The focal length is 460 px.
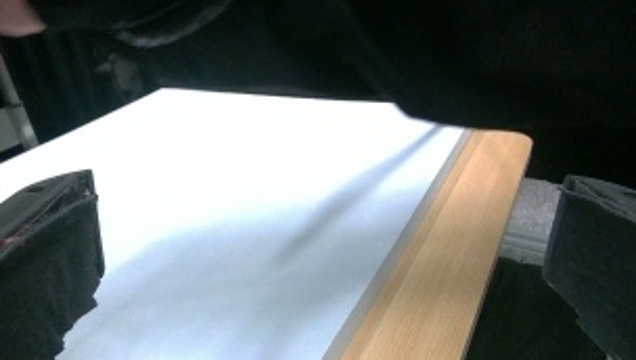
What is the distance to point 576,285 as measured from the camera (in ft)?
0.289

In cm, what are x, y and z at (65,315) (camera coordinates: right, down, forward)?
(-4.4, 2.4, 7.6)

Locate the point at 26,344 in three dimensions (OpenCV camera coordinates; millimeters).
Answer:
(-44, 25, 66)

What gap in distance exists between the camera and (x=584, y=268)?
8.6cm

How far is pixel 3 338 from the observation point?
0.198ft

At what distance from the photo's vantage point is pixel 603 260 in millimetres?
82

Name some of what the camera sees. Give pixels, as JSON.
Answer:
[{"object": "white mat", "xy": [256, 195]}, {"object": "wooden table", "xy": [402, 308]}]

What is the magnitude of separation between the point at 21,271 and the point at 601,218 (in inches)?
3.71

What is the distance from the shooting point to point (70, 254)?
0.077 meters

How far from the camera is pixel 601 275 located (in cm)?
8.3

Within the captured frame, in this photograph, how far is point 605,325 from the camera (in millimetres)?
83

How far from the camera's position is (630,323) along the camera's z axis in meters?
0.079
